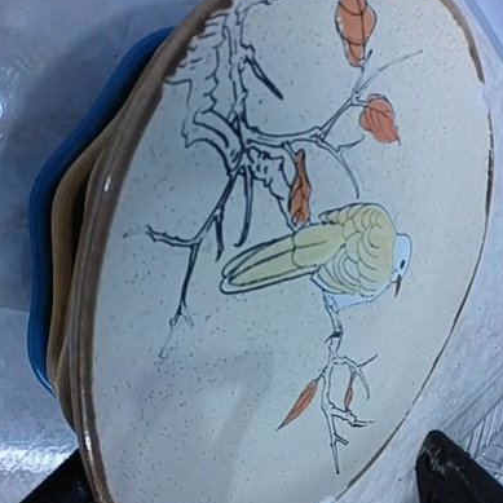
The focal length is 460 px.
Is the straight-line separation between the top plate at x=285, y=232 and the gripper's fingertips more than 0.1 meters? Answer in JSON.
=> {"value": false}
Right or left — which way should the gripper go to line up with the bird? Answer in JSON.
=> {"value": "right"}
